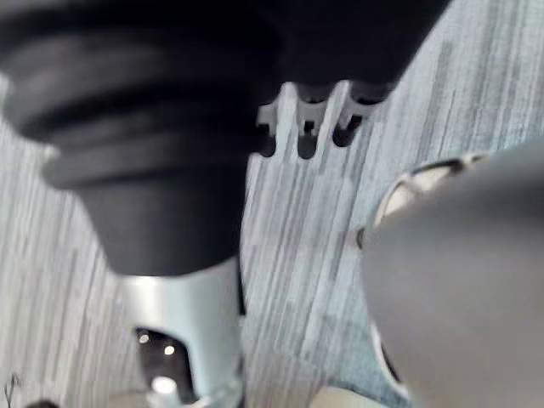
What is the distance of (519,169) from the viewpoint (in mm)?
118

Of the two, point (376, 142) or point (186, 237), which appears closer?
point (186, 237)

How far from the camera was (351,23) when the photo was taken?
0.06 m

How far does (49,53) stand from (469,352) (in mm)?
187

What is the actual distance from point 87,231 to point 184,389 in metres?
1.03

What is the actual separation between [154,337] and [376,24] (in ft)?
0.31

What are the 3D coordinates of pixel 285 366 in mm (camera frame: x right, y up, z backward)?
(47, -372, -614)

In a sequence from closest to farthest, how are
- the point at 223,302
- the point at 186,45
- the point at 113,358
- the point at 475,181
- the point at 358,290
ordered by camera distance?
the point at 186,45, the point at 223,302, the point at 475,181, the point at 358,290, the point at 113,358

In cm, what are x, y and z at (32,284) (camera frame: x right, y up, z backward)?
(-91.7, -28.4, -99.4)

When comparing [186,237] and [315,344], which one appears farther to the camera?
[315,344]

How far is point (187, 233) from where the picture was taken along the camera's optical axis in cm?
6.0

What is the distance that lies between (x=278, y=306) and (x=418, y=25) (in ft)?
2.09

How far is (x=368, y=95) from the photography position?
102mm

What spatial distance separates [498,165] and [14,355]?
63.36 inches

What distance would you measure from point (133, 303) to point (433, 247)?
13.9cm

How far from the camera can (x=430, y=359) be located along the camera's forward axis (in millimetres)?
136

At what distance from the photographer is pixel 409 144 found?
560 mm

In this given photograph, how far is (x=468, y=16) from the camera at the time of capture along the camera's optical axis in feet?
1.72

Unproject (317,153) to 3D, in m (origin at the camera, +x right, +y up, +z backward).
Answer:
(0.126, 0.143, -0.621)

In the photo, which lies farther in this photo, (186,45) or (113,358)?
(113,358)

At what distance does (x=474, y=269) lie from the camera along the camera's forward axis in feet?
0.37

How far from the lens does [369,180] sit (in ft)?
1.92

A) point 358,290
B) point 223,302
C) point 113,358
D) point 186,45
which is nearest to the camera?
point 186,45
